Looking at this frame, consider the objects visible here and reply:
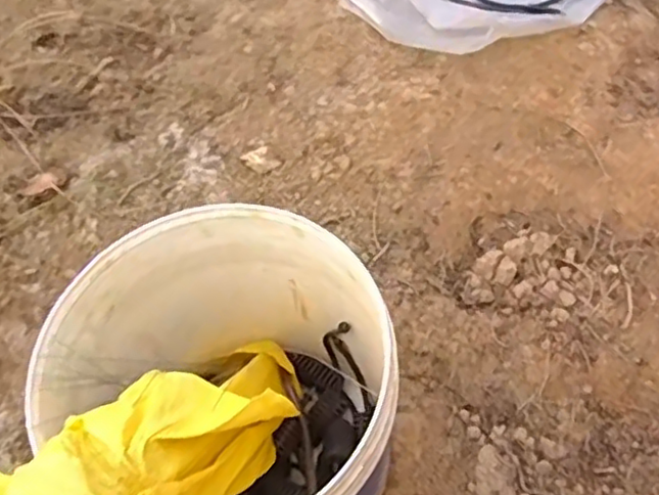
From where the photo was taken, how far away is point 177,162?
36.09 inches

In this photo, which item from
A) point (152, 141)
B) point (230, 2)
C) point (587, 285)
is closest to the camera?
point (587, 285)

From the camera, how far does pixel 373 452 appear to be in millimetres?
434

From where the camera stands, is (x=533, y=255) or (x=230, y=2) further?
(x=230, y=2)

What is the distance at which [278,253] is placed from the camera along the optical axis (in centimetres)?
56.7

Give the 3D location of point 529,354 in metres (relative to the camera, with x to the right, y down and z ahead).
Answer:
(0.230, 0.122, 0.743)

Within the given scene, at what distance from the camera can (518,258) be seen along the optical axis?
80.8 cm

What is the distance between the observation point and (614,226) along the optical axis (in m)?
0.80

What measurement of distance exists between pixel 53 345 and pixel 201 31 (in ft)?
2.29

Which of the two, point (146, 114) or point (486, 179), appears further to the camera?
point (146, 114)

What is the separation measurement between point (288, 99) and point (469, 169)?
26.5 cm

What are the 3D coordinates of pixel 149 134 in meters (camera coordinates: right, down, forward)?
(-0.241, -0.153, 0.955)

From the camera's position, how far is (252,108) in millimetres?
938

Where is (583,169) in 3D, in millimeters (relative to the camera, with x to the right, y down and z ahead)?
(329, -101, 839)

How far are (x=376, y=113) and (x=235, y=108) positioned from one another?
19.7 cm

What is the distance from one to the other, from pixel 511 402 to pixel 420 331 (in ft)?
0.42

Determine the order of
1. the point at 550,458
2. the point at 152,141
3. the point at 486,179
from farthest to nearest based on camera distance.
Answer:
the point at 152,141, the point at 486,179, the point at 550,458

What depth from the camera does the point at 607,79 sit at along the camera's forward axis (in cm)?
90.1

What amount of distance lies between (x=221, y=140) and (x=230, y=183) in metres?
0.06

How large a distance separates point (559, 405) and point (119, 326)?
45.7 centimetres

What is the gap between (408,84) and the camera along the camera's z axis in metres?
0.91

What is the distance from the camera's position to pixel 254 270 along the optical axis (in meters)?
0.60

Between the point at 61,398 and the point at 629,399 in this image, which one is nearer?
the point at 61,398
